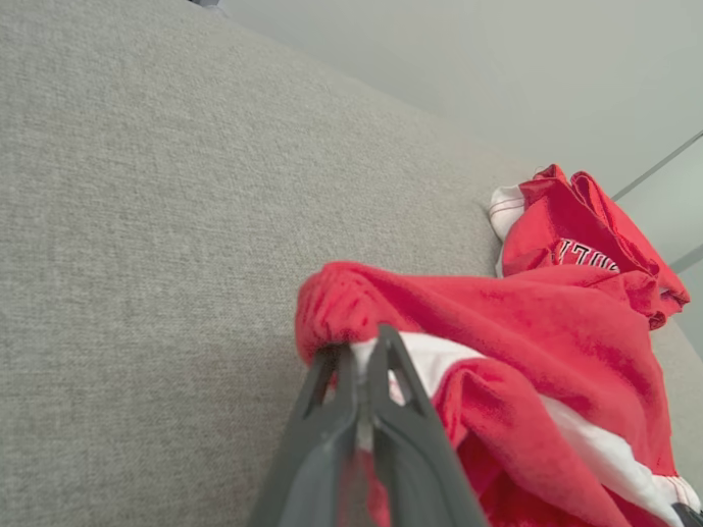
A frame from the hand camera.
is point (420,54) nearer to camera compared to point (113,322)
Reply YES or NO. NO
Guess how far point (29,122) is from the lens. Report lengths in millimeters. approx. 180 millimeters
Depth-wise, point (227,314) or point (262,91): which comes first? point (227,314)
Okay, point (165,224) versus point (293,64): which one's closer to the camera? point (165,224)
